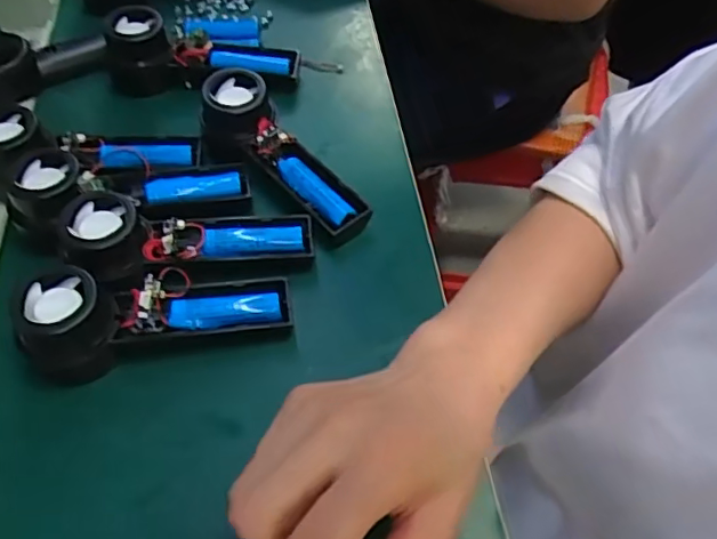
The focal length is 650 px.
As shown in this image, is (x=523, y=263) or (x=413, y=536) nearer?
(x=413, y=536)

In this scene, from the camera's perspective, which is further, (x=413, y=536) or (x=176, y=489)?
(x=176, y=489)

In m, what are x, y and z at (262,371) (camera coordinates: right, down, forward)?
(-0.059, 0.063, 0.399)

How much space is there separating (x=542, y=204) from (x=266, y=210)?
7.46 inches

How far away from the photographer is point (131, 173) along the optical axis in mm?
473

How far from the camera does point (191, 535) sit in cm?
34.3

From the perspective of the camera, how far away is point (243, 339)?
40.8cm

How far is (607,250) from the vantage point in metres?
0.377

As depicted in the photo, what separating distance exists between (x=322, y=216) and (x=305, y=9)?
0.937 feet

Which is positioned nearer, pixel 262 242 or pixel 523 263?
pixel 523 263

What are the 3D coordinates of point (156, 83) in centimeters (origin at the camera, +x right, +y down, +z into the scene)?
(-17.4, -16.0, 56.1)

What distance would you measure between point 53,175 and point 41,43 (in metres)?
0.216

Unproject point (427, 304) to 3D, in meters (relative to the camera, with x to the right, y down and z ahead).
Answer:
(0.044, 0.022, 0.416)

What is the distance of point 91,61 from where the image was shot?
1.820 ft

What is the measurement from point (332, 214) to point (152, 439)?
0.609 ft

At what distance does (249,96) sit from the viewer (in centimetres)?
49.4

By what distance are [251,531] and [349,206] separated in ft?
0.832

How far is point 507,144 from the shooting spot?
858 millimetres

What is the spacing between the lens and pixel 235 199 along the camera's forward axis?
46.4 centimetres

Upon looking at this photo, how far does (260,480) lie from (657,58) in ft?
2.482

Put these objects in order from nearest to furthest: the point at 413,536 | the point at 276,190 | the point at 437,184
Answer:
the point at 413,536, the point at 276,190, the point at 437,184

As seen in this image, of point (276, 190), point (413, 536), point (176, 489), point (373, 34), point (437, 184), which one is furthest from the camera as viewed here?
point (437, 184)

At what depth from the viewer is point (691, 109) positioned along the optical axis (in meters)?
0.326
